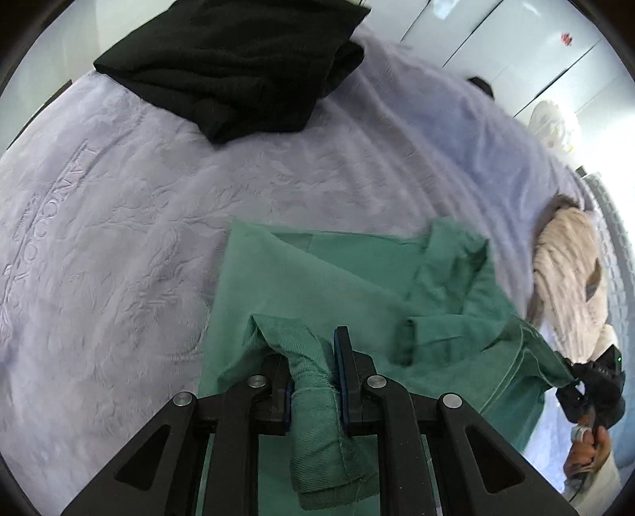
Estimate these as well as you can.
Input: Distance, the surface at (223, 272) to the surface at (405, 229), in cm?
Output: Measured point to point, the surface at (223, 272) and the surface at (405, 229) are 21.0 centimeters apart.
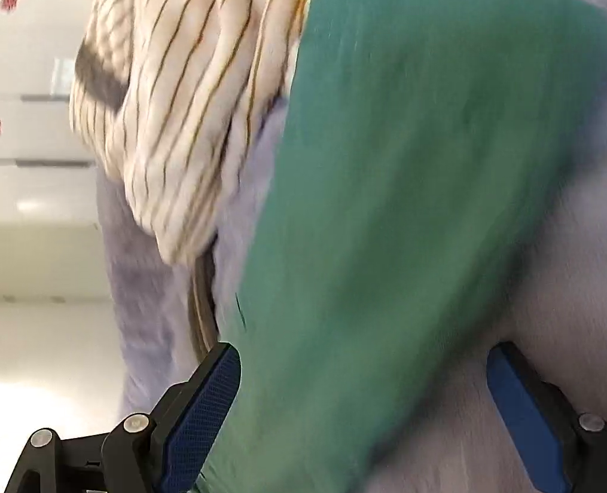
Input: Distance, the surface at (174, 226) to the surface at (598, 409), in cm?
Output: Measured point to point, the surface at (174, 226) and the surface at (598, 409) are 36.7 centimeters apart.
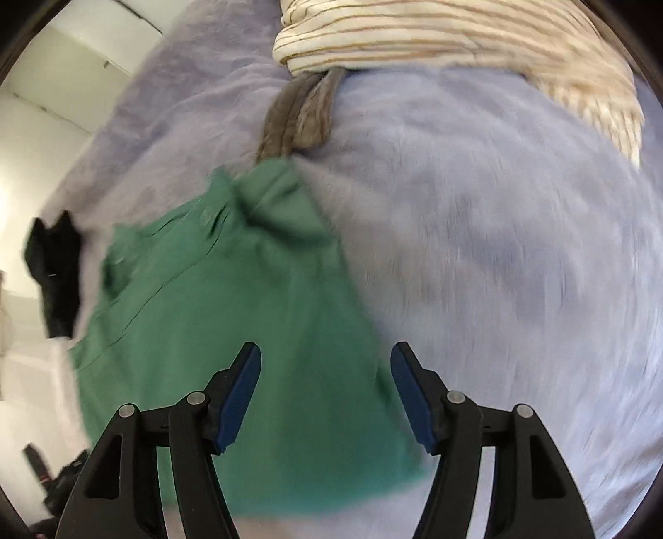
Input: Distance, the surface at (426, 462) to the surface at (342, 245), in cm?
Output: Measured point to point, the surface at (426, 462) and the surface at (342, 245) are 16.4 centimeters apart.
